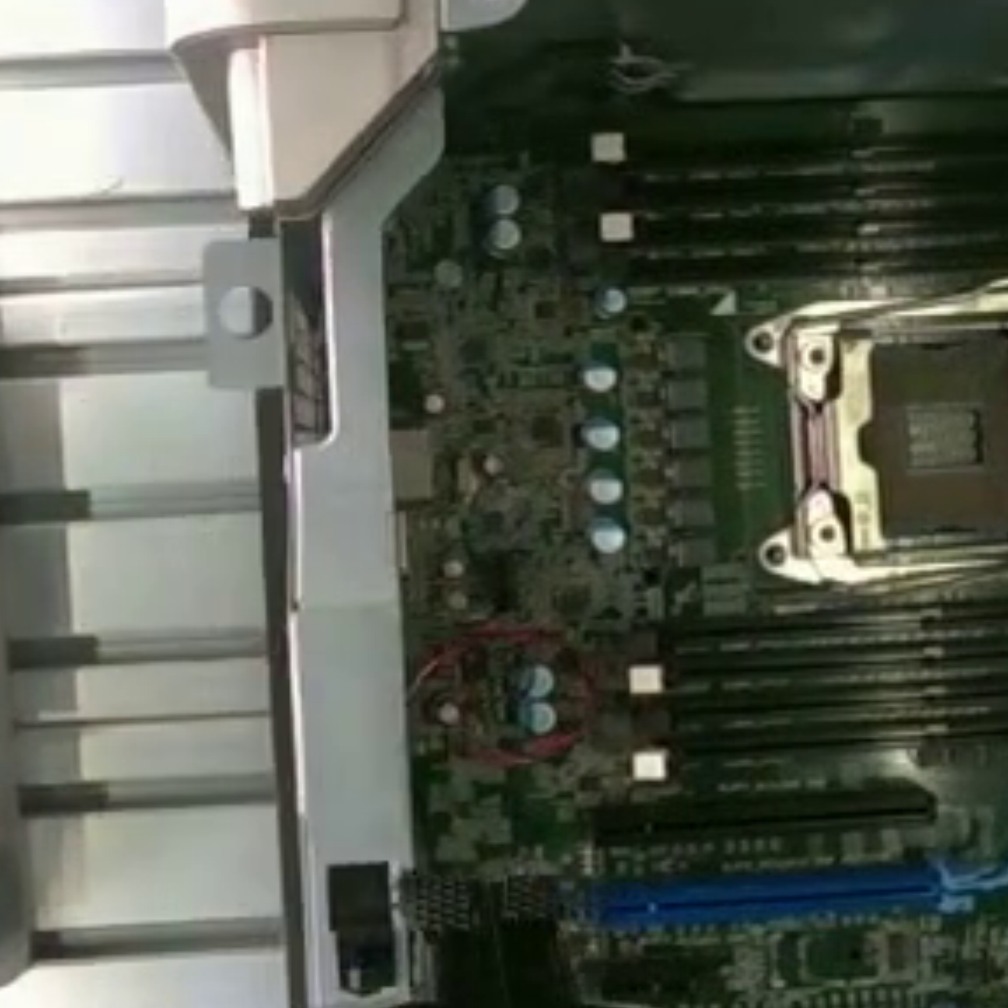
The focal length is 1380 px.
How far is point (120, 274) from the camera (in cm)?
38.0
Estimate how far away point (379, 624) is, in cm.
21.0
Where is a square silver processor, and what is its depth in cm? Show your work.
Pixel: (950, 407)
Endpoints: (934, 300), (951, 576)
Size in the image = √((951 - 934)² + (576 - 300)²) = 277 px
Actual size ≈ 7.3 cm
Distance from the camera = focal length × actual size / size in the image = 1380 × 7.3 / 277 = 36.4 cm
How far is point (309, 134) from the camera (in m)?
0.21
